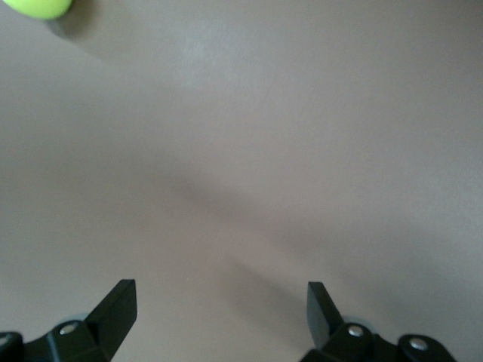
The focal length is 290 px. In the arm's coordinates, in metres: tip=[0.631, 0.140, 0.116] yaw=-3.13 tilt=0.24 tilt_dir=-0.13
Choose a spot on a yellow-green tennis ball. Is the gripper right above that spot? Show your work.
Yellow-green tennis ball: at (47, 13)
Spot straight below the gripper: (258, 236)
Error right in the image ~ -0.193 m
Error up in the image ~ 0.210 m
Image right, in the arm's axes = (cos(yaw), sin(yaw)) = (cos(-3.13), sin(-3.13)) = (-1.000, -0.012)
Image up, in the arm's axes = (-sin(yaw), cos(yaw)) = (0.012, -1.000)
Move = error right * image right + error up * image up = -0.193 * (-1.000, -0.012) + 0.210 * (0.012, -1.000) = (0.196, -0.208) m
Goal = tip + move = (0.631, 0.140) + (0.196, -0.208) = (0.827, -0.068) m
Length of the move = sqrt(0.196**2 + (-0.208)**2) = 0.286 m
Lined up (within 0.02 m)? 0.286 >= 0.02, so no
